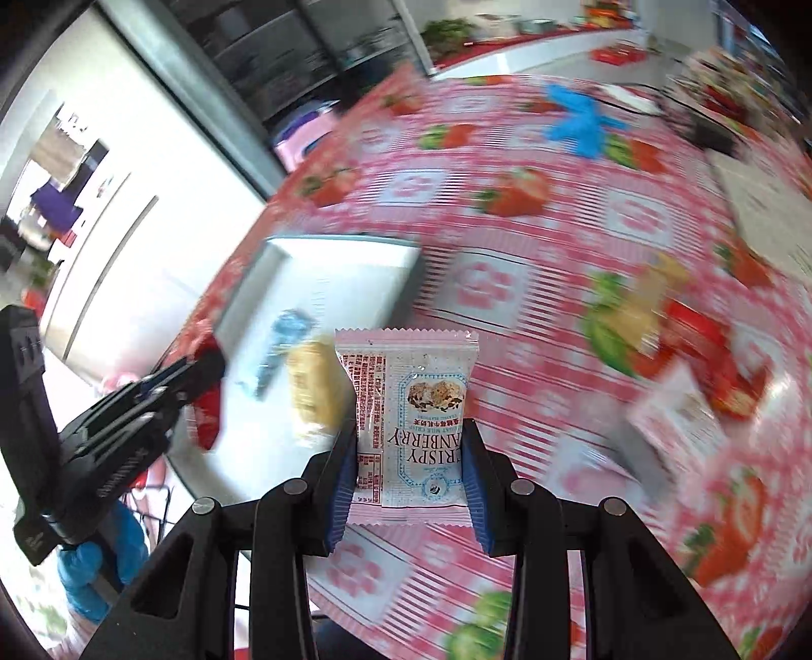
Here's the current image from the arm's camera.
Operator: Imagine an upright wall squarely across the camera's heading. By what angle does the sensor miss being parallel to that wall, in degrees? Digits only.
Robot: 56
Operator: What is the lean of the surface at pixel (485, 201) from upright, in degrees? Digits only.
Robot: 90
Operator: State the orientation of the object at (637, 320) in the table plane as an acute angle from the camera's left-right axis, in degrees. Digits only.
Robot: 36
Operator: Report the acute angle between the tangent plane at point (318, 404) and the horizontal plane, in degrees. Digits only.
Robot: 4
